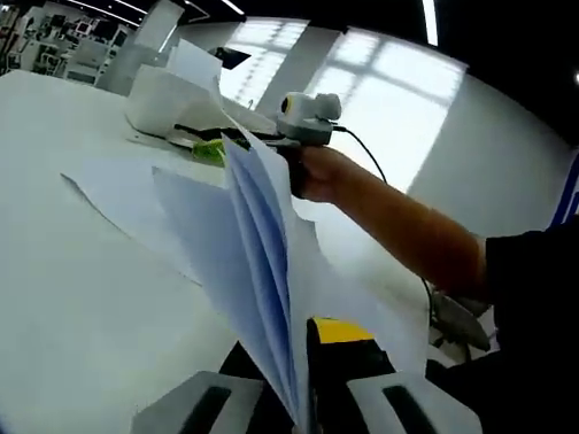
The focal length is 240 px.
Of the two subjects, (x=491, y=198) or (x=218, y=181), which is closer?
(x=218, y=181)

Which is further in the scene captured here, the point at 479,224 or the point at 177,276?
the point at 479,224

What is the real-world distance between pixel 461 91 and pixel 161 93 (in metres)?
2.877

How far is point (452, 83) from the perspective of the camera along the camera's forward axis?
6.436ft

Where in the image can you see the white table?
(44, 274)

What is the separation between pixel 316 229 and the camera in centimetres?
48.4

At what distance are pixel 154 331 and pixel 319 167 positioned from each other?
26.2cm

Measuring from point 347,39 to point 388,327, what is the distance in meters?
3.493

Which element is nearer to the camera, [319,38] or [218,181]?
[218,181]

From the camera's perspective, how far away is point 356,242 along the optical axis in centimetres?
54.0

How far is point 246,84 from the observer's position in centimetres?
341.2

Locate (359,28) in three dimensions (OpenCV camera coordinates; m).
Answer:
(0.921, -2.573, 2.469)

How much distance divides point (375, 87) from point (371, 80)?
0.114 meters

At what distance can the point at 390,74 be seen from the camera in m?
2.331

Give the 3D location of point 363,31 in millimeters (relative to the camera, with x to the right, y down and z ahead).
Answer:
(973, -2494, 2452)

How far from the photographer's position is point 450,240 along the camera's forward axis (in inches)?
11.08

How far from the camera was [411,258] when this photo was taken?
30.0cm

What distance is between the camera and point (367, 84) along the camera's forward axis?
2479mm
